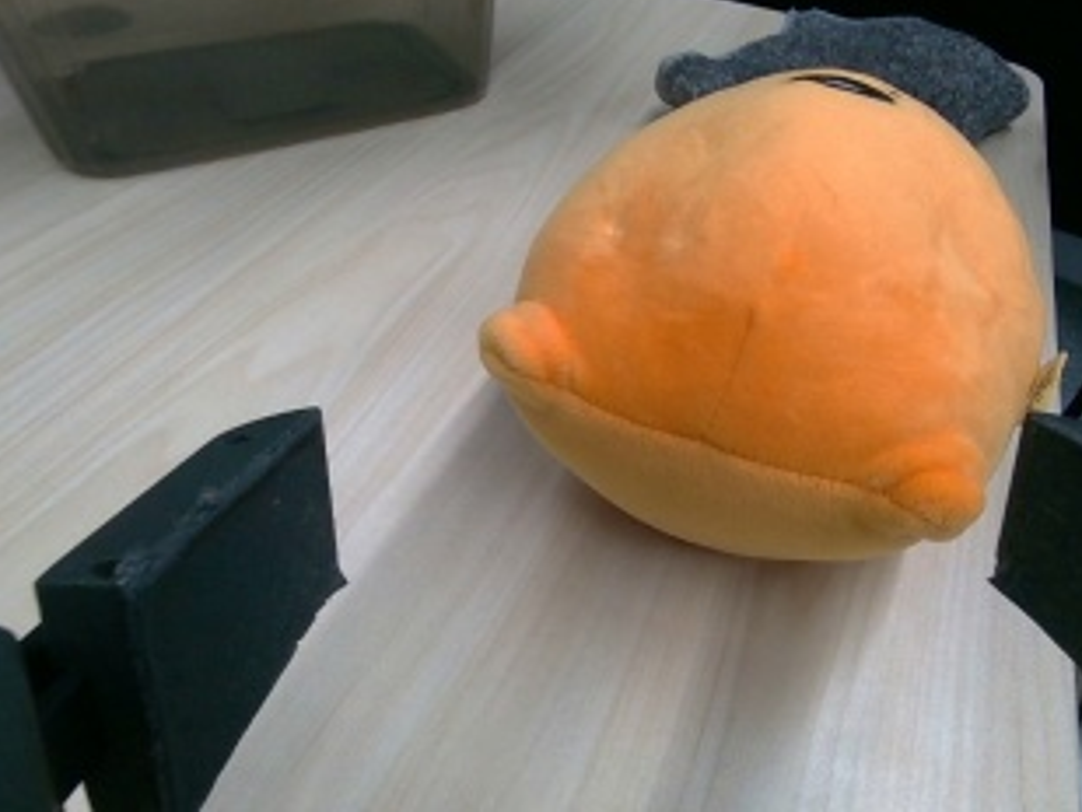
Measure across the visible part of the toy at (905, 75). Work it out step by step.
Actual size ≈ 15.6 cm
Edge pixels: (725, 54), (1025, 89)
Size in pixels = sqrt((1025 - 725)^2 + (89 - 54)^2) = 302 px
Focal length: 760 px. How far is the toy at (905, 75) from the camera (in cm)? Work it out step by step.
Depth = focal length * actual size / size in pixels = 760 * 15.6 / 302 = 39.3 cm
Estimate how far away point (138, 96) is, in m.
0.29
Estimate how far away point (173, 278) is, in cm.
27.2
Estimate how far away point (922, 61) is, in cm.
37.1
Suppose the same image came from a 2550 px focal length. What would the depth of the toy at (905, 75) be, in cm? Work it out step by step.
Depth = focal length * actual size / size in pixels = 2550 * 15.6 / 302 = 131.7 cm
